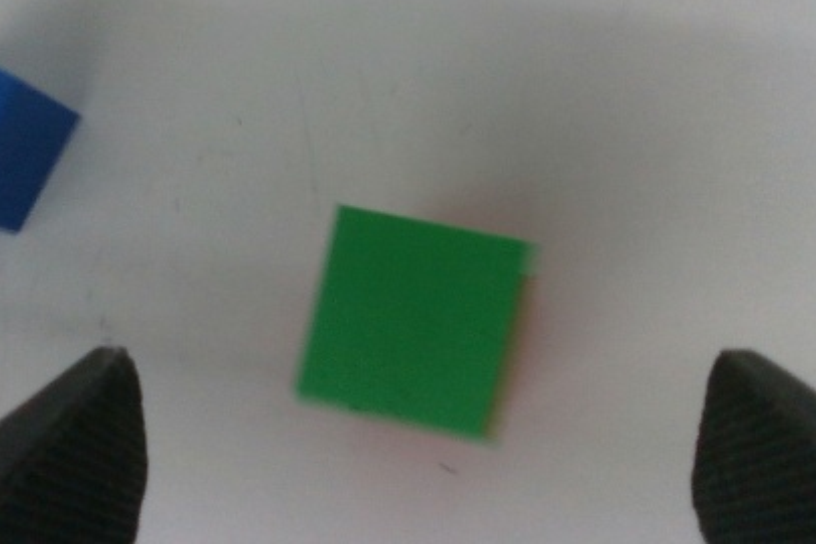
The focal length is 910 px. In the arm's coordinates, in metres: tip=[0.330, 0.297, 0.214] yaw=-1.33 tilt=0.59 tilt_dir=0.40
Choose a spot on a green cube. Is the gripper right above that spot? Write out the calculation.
Green cube: at (420, 293)
Spot straight below the gripper: (442, 410)
Offset right in the image: about -0.004 m
Offset up in the image: about 0.028 m
Image right, in the arm's axes = (cos(yaw), sin(yaw)) = (cos(-1.33), sin(-1.33)) = (0.238, -0.971)
Image up, in the arm's axes = (-sin(yaw), cos(yaw)) = (0.971, 0.238)
Move = offset right * image right + offset up * image up = -0.004 * (0.238, -0.971) + 0.028 * (0.971, 0.238) = (0.026, 0.011) m
New position = tip + move = (0.330, 0.297) + (0.026, 0.011) = (0.356, 0.308) m
Distance to move = sqrt(0.026^2 + 0.011^2) = 0.028 m
Lined up (within 0.02 m)? 0.028 >= 0.02, so no
